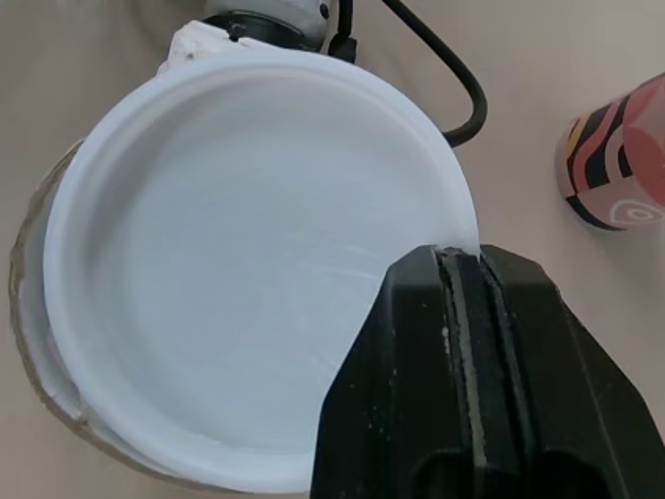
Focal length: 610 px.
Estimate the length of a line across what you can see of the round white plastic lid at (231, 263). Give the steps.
True span ~ 6.5 cm
Endpoints: (114, 429), (368, 73)
Apparent span = sqrt((368 - 114)**2 + (429 - 73)**2) = 437 px
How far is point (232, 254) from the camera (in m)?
0.103
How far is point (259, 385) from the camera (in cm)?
10.0
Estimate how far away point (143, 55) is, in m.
0.245
